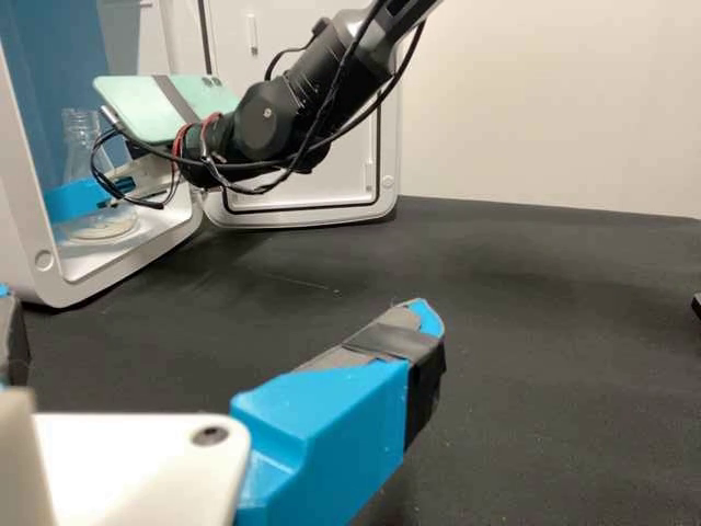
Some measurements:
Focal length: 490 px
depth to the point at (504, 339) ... 0.422 m
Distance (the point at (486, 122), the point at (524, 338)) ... 0.433 m
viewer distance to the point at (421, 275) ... 0.540 m
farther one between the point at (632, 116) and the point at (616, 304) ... The point at (632, 116)
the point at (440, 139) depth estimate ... 0.778 m
